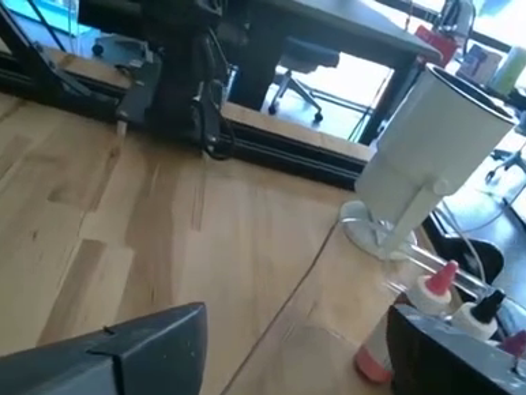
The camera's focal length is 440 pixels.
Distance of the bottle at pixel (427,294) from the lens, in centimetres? 31.7
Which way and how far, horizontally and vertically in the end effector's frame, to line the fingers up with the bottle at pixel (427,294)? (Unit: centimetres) right: 10.8; down: 8.8
